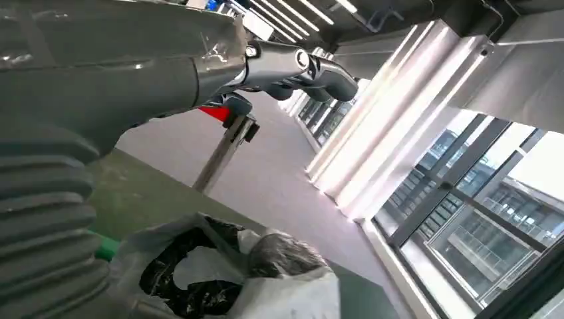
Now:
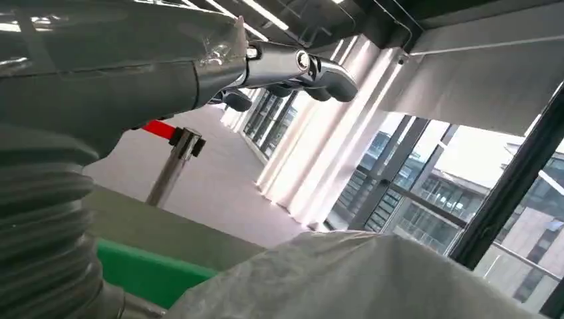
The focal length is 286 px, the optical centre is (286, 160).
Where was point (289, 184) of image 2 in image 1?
[340, 175]
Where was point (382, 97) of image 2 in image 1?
[455, 92]
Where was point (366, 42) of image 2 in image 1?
[444, 29]
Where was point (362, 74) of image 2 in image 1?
[434, 64]
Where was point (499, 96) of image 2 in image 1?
out of view
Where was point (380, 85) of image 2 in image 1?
[455, 78]
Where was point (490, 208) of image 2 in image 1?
out of view
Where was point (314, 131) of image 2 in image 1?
[372, 123]
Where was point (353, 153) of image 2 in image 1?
[413, 150]
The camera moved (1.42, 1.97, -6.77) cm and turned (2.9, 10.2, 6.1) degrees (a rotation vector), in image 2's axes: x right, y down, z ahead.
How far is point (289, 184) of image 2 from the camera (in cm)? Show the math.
Match in image 1: (340, 175)
Lens distortion: small
With the camera's turn undone = (340, 175) rotated by (-2.9, -10.2, -6.1) degrees = (291, 186)
Parallax in x = 291 - 289 = 2 px, too small to triangulate
Depth ≈ 359.5 cm
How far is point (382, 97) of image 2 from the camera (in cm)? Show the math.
Match in image 1: (455, 92)
Lens distortion: small
With the camera's turn undone = (455, 92) rotated by (-2.9, -10.2, -6.1) degrees = (384, 99)
Parallax in x = 384 - 382 = 2 px, too small to triangulate
Depth ≈ 326.7 cm
